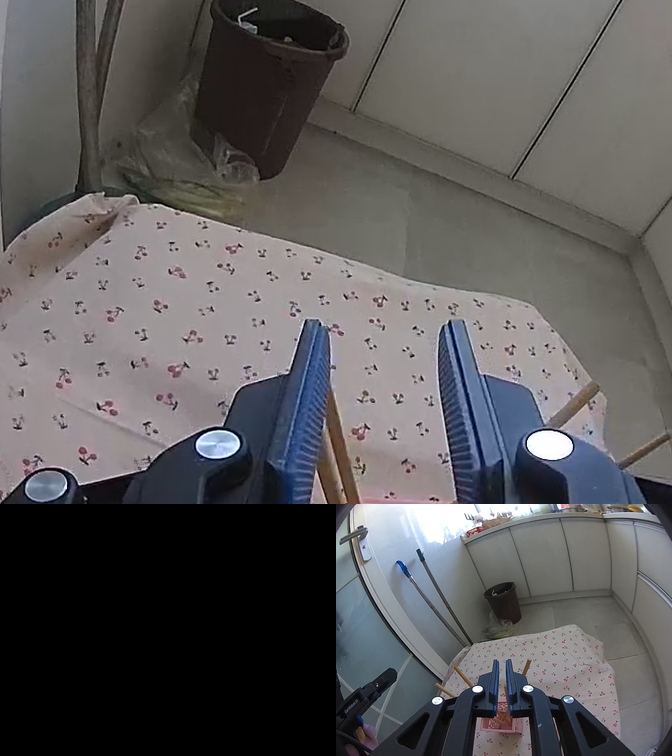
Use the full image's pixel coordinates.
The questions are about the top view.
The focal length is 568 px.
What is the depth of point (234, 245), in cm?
53.9
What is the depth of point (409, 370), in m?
0.503
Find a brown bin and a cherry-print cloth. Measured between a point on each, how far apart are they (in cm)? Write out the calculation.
Brown bin: at (269, 78), depth ≈ 91.3 cm
Cherry-print cloth: at (168, 335), depth ≈ 42.7 cm
Difference across the image ≈ 31.2 cm
Depth difference = 91.3 - 42.7 = 48.6 cm
Total distance = √(difference across the image² + depth difference²) = √(31.2² + 48.6²) = 57.8 cm
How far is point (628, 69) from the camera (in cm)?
113.9
